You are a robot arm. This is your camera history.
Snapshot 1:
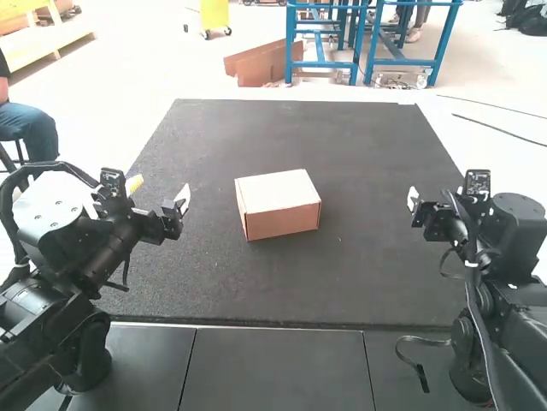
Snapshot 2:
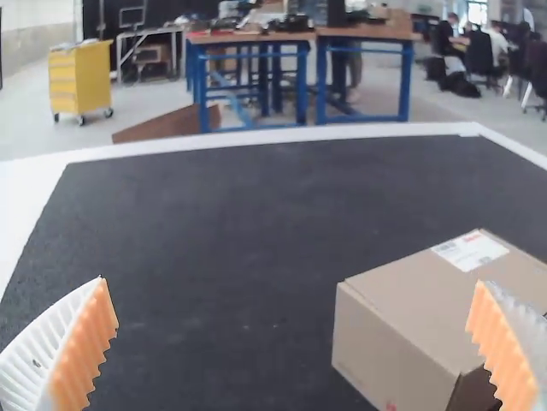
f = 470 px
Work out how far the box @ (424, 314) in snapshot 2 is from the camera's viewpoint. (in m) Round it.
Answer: 0.3 m
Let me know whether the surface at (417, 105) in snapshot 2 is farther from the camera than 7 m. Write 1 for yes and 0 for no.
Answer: 0
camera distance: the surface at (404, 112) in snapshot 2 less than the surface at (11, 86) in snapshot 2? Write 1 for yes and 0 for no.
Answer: 1
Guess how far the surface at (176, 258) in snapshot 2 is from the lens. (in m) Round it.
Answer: 0.6 m
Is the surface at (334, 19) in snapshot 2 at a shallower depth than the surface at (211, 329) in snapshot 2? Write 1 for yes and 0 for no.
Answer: 0
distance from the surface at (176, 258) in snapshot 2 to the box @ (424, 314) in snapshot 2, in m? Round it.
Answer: 0.3 m
